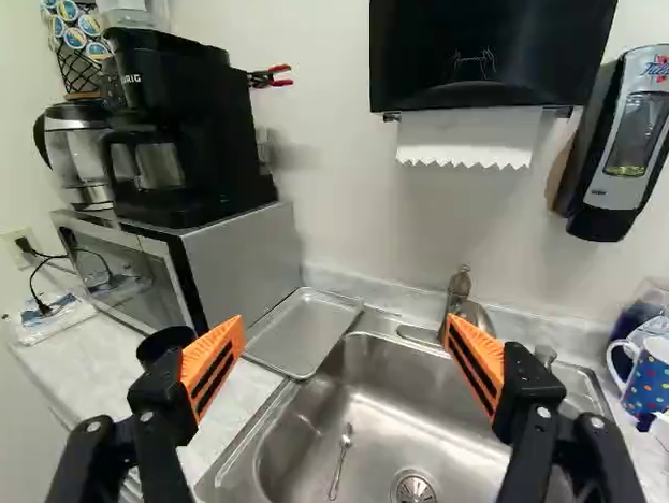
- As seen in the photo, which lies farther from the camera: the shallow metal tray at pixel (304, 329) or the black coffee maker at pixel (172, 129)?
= shallow metal tray
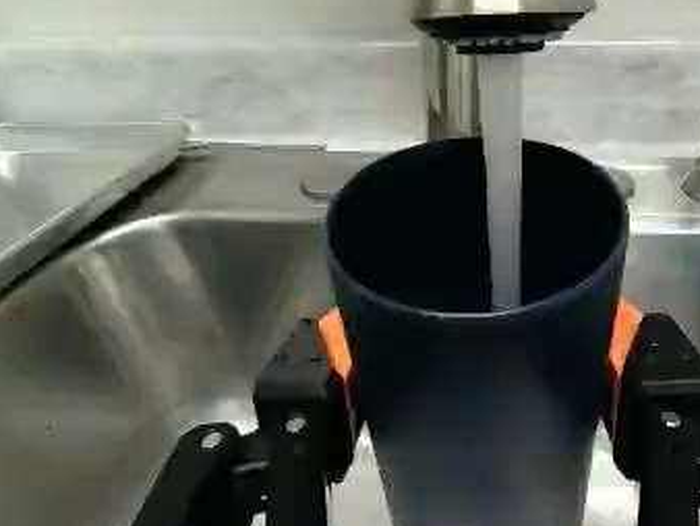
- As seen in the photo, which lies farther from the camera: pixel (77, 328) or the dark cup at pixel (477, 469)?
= pixel (77, 328)
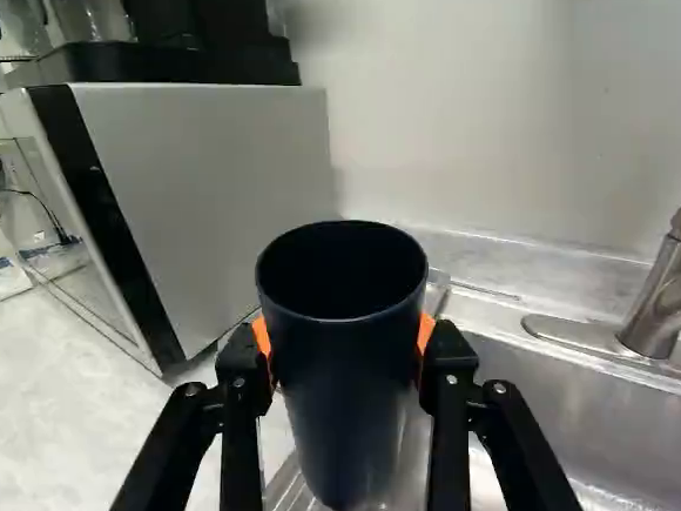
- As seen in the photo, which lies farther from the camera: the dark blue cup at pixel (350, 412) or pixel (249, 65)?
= pixel (249, 65)
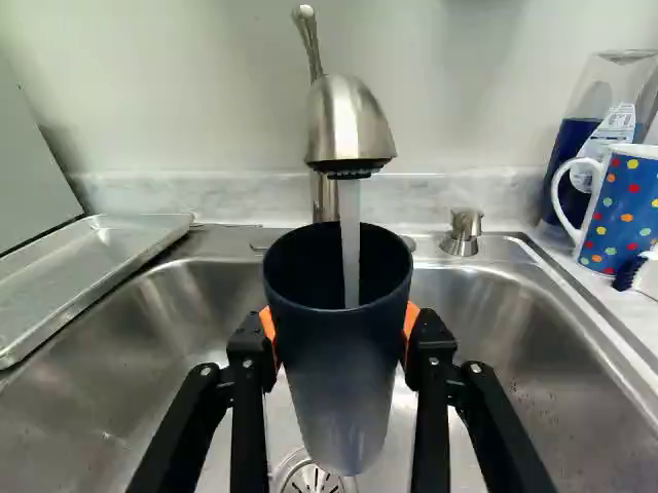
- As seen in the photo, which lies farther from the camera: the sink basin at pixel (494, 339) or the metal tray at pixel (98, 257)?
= metal tray
